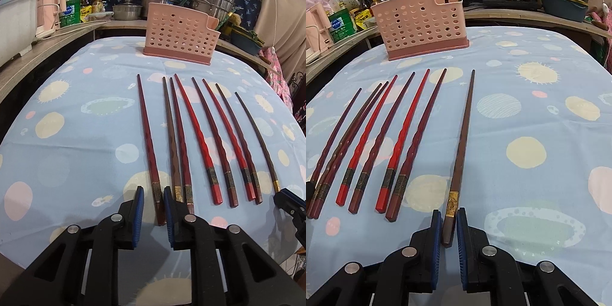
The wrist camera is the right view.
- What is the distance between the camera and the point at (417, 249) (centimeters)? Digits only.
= 7.0
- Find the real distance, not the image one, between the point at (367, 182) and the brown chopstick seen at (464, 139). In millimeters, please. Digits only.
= 98
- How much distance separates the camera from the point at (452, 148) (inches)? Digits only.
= 6.6
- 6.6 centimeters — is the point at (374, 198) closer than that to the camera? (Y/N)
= N.
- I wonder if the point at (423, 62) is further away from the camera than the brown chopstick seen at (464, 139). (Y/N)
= Y.
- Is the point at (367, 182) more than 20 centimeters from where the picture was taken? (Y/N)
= N.
